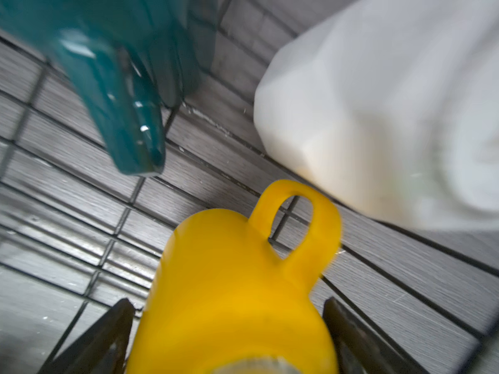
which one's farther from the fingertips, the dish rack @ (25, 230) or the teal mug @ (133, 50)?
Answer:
the dish rack
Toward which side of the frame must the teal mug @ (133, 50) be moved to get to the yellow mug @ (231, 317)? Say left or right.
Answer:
right
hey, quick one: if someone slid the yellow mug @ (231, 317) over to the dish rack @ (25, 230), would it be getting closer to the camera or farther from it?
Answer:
farther
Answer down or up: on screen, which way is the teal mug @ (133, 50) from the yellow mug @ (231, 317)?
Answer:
up
